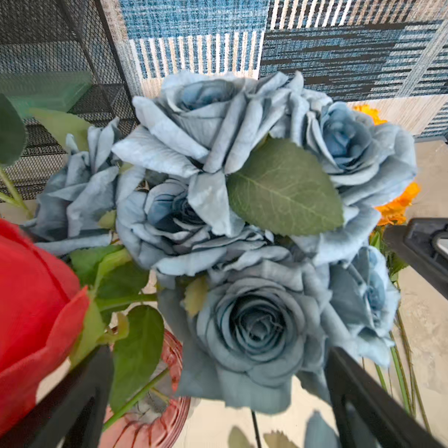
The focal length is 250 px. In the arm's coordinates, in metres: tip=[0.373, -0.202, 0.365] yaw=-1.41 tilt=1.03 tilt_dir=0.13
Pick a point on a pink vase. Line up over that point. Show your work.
Pink vase: at (130, 433)
Spot straight below the gripper: (218, 378)
Error right in the picture ≈ -0.074 m
Error up in the picture ≈ -0.040 m
Picture right, in the arm's axes = (cos(yaw), sin(yaw)) = (cos(-1.41), sin(-1.41)) = (0.160, -0.987)
Picture up, in the arm's axes = (-sin(yaw), cos(yaw)) = (0.987, 0.160)
Move = error right × picture right + error up × picture up = -0.074 × (0.160, -0.987) + (-0.040) × (0.987, 0.160) = (-0.051, 0.067) m
Target = tip + move = (0.373, -0.202) + (-0.051, 0.067) = (0.322, -0.135) m
Length of the move = √((-0.051)² + 0.067²) = 0.084 m
Lined up before the move (within 0.02 m)? 0.084 ≥ 0.02, so no
